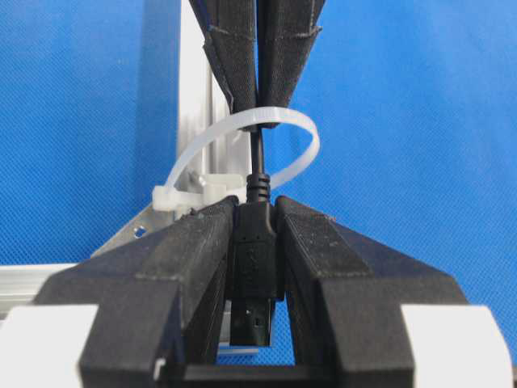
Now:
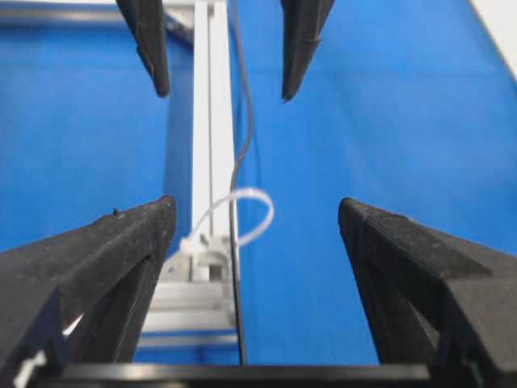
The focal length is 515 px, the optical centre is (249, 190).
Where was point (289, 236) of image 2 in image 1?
[336, 161]
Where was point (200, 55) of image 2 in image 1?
out of view
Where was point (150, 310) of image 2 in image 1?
hidden
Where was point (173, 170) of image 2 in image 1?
[154, 53]
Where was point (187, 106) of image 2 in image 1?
out of view
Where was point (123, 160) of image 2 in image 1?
[78, 37]
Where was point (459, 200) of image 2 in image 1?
out of view
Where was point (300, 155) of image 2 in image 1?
[354, 24]
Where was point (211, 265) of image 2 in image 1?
hidden
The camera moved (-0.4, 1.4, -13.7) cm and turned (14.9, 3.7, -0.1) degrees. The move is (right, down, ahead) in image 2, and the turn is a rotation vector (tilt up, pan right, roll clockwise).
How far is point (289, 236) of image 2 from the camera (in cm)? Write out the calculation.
In image 1: (336, 161)
Lens distortion: small
Corrected for the turn = (336, 161) rotated by (-14.9, -3.7, 0.1) degrees = (303, 296)
Parallax in y = 296 - 236 = 60 px
Pixels from centre = 296 - 190 = 106 px
Depth = (focal length × move down - pixels from centre × move ahead) / parallax = (515 × 1.4 - 106 × (-13.7)) / 60 = (721 - (-1452.2)) / 60 = 2173.2 / 60 = 36.2 cm
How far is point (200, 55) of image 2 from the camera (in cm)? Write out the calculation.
In image 1: out of view, so can't triangulate
Depth by eye ≈ 46.1 cm
